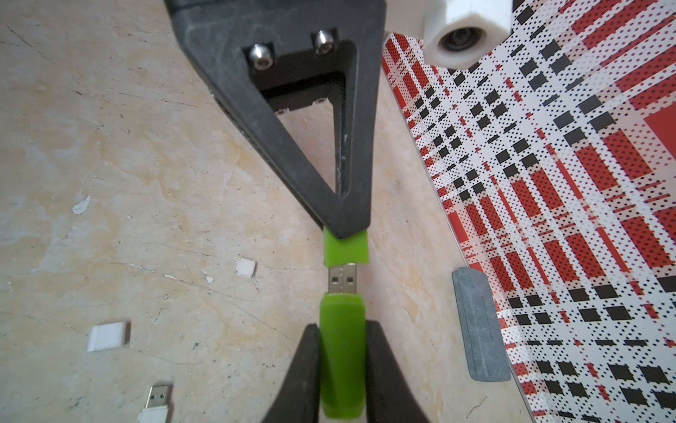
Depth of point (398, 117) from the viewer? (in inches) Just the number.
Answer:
22.9
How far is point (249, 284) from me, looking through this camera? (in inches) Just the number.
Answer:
9.9
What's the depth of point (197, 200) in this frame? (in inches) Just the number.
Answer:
10.1
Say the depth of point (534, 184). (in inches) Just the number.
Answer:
17.2
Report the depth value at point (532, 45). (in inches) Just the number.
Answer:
16.6
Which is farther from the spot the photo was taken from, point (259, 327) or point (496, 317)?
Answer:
point (496, 317)
